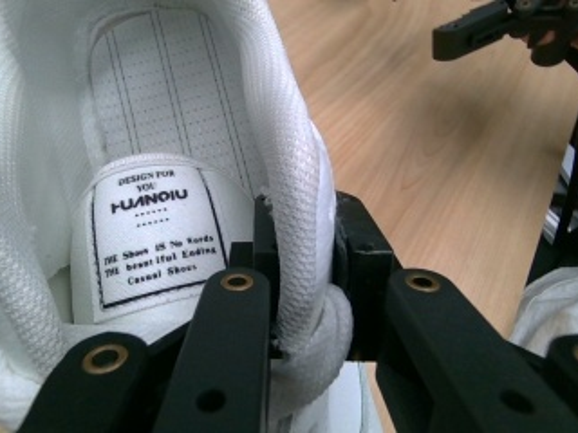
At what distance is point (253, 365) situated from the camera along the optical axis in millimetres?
56

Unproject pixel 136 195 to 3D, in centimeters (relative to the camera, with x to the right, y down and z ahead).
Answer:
(-4.9, -0.7, 12.4)

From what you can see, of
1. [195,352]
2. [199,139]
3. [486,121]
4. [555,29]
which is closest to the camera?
[195,352]

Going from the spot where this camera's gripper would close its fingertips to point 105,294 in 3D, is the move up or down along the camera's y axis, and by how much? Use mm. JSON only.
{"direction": "down", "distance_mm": 19}

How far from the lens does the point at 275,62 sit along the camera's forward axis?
0.306 ft

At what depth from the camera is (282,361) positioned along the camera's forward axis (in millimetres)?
78

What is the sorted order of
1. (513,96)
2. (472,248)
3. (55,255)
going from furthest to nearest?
(513,96), (472,248), (55,255)

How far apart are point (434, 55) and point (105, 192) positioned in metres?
0.212

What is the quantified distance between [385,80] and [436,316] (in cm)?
31.9

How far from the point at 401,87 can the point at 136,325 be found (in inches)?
12.87

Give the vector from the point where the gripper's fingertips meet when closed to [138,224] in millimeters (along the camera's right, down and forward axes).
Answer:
(-48, 0, 2)

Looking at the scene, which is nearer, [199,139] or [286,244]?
[286,244]

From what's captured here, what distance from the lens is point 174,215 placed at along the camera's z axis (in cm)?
11.9

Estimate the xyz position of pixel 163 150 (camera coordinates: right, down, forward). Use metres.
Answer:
(-0.050, -0.026, 0.154)

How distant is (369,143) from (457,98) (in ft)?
0.434

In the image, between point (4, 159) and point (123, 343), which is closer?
point (123, 343)

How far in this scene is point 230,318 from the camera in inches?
2.56

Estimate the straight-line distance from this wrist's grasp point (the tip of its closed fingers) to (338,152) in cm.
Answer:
19.3

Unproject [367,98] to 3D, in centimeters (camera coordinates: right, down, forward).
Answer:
(6.5, -9.9, 33.1)

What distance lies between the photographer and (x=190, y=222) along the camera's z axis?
0.119 metres

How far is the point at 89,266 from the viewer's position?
0.108 m

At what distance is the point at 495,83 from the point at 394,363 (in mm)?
428

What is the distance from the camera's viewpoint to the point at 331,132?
0.300 metres

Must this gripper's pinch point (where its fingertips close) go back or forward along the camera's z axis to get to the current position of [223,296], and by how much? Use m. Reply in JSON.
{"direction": "back", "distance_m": 0.041}

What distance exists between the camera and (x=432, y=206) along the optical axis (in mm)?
315

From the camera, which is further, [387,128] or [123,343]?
[387,128]

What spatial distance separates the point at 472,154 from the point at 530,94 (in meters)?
0.147
